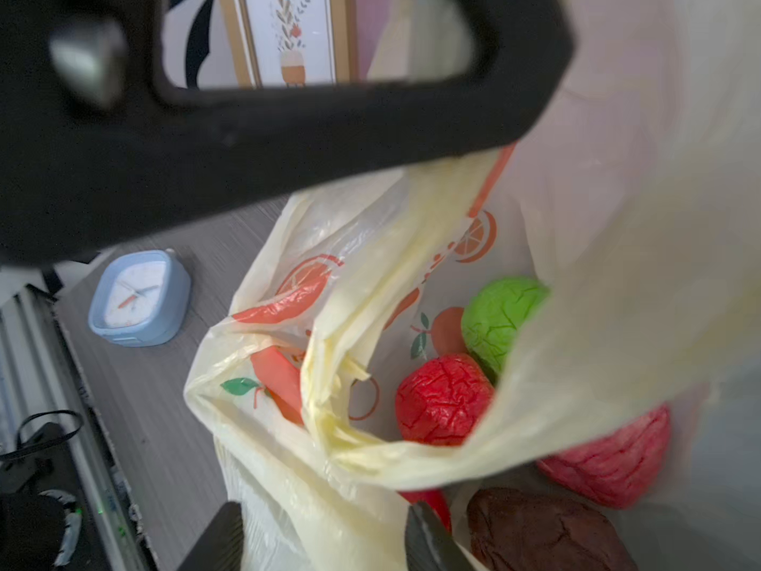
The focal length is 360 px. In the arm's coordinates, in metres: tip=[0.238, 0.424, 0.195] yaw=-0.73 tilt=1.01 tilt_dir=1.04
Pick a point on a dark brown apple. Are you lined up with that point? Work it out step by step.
Dark brown apple: pixel (553, 549)
Going straight down, the gripper lands at: (414, 526)
Gap right in the image ~ 0.069 m
Gap up in the image ~ -0.008 m
Image right, in the arm's axes = (cos(yaw), sin(yaw)) = (cos(-0.73), sin(-0.73)) = (0.745, -0.667)
Image up, in the arm's axes = (-sin(yaw), cos(yaw)) = (0.667, 0.745)
Move = gap right * image right + gap up * image up = 0.069 * (0.745, -0.667) + (-0.008) * (0.667, 0.745) = (0.046, -0.052) m
Target = tip + move = (0.238, 0.424) + (0.046, -0.052) = (0.284, 0.372) m
Length of the move = sqrt(0.046**2 + (-0.052)**2) = 0.069 m
Lined up (within 0.02 m)? 0.069 >= 0.02, so no
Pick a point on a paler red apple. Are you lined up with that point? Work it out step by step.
Paler red apple: pixel (614, 466)
Going straight down, the gripper lands at: (414, 526)
Gap right in the image ~ 0.109 m
Gap up in the image ~ 0.025 m
Image right, in the arm's axes = (cos(yaw), sin(yaw)) = (cos(-0.73), sin(-0.73)) = (0.745, -0.667)
Image up, in the arm's axes = (-sin(yaw), cos(yaw)) = (0.667, 0.745)
Move = gap right * image right + gap up * image up = 0.109 * (0.745, -0.667) + 0.025 * (0.667, 0.745) = (0.098, -0.054) m
Target = tip + move = (0.238, 0.424) + (0.098, -0.054) = (0.336, 0.370) m
Length of the move = sqrt(0.098**2 + (-0.054)**2) = 0.112 m
Lined up (within 0.02 m)? 0.112 >= 0.02, so no
